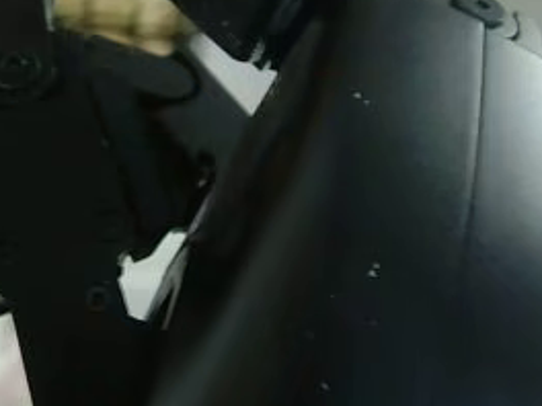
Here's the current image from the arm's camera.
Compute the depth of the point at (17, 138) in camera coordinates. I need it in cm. About 7.3 cm
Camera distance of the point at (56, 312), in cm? About 7.0 cm
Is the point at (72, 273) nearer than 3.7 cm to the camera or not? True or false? False
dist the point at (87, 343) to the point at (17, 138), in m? About 0.026 m
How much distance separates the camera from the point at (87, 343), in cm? About 7.1 cm
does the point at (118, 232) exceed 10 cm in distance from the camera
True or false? False
